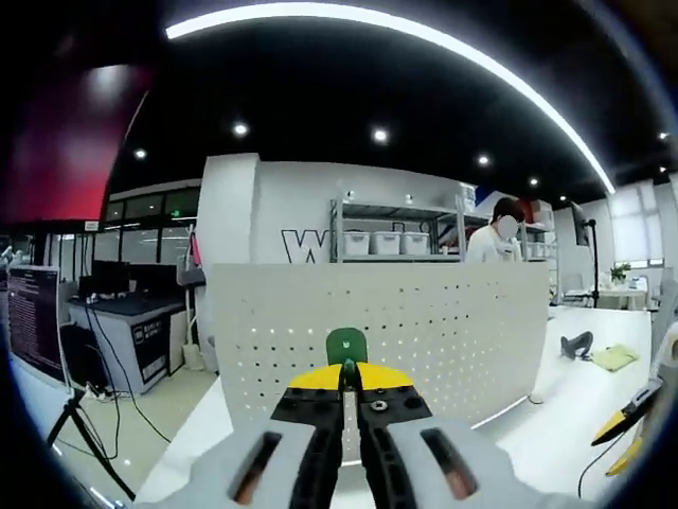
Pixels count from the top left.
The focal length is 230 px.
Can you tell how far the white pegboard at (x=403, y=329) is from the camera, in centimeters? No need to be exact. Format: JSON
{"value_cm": 31}
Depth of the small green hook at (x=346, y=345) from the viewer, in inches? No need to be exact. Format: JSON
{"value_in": 5}
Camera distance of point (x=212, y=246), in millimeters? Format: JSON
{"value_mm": 2237}
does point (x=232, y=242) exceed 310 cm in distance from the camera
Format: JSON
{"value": false}
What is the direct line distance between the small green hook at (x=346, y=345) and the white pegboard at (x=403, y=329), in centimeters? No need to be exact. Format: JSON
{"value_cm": 21}
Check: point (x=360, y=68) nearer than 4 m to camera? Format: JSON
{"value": true}
